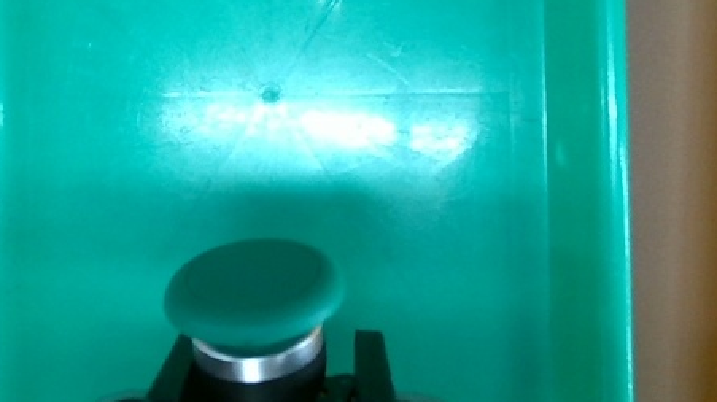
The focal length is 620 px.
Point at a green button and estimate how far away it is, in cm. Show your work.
Pixel: (259, 294)
Endpoints: (166, 296), (342, 296)
Size in the image = 342 - 166 = 176 px
True size ≈ 3.9 cm
Distance = focal length · true size / size in the image = 620 · 3.9 / 176 = 13.7 cm
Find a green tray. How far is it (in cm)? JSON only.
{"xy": [306, 0], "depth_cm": 23.7}
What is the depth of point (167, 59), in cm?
23.5
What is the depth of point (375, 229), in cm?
23.5
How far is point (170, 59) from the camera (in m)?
0.23
